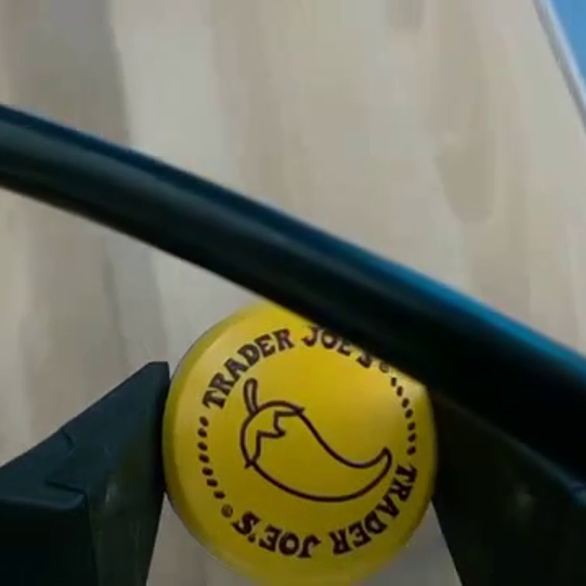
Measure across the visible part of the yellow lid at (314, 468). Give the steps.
Real span ≈ 4.4 cm
Edge pixels: (172, 383), (414, 528)
Span in the image = √((414 − 172)² + (528 − 383)²) = 282 px
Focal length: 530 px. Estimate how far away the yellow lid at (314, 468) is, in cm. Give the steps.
Distance from the camera = focal length × real span / span in the image = 530 × 4.4 / 282 = 8.3 cm
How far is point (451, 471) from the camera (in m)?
0.08
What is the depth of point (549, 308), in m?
0.21
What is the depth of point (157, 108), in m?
0.23
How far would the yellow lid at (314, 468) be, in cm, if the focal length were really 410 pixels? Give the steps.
Distance from the camera = focal length × real span / span in the image = 410 × 4.4 / 282 = 6.4 cm
